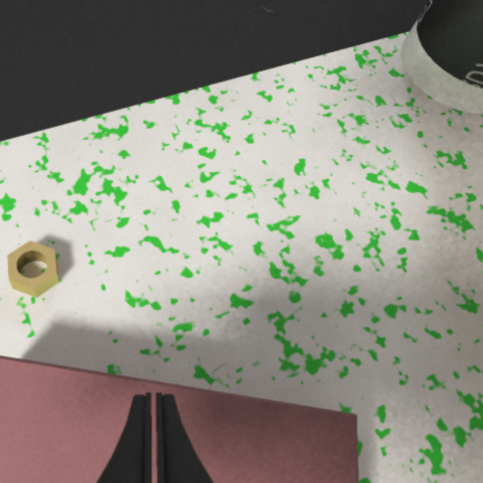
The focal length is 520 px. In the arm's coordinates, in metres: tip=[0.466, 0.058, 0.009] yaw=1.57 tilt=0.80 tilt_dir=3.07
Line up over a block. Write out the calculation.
Block: pixel (90, 417)
Spot straight below the gripper: (143, 428)
Error right in the image ≈ -0.015 m
Error up in the image ≈ 0.003 m
Image right, in the arm's axes = (cos(yaw), sin(yaw)) = (cos(1.57), sin(1.57)) = (0.001, 1.000)
Image up, in the arm's axes = (-sin(yaw), cos(yaw)) = (-1.000, 0.001)
Move = error right × image right + error up × image up = -0.015 × (0.001, 1.000) + 0.003 × (-1.000, 0.001) = (-0.003, -0.015) m
Target = tip + move = (0.466, 0.058) + (-0.003, -0.015) = (0.463, 0.043) m
Length of the move = √((-0.003)² + (-0.015)²) = 0.015 m
Lined up before the move (within 0.02 m)? 0.015 < 0.02, so yes
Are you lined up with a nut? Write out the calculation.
Nut: pixel (27, 257)
Spot straight below the gripper: (143, 428)
Error right in the image ≈ -0.040 m
Error up in the image ≈ 0.060 m
Image right, in the arm's axes = (cos(yaw), sin(yaw)) = (cos(1.57), sin(1.57)) = (0.001, 1.000)
Image up, in the arm's axes = (-sin(yaw), cos(yaw)) = (-1.000, 0.001)
Move = error right × image right + error up × image up = -0.040 × (0.001, 1.000) + 0.060 × (-1.000, 0.001) = (-0.060, -0.040) m
Target = tip + move = (0.466, 0.058) + (-0.060, -0.040) = (0.406, 0.018) m
Length of the move = √((-0.060)² + (-0.040)²) = 0.072 m
Lined up (within 0.02 m)? 0.072 ≥ 0.02, so no
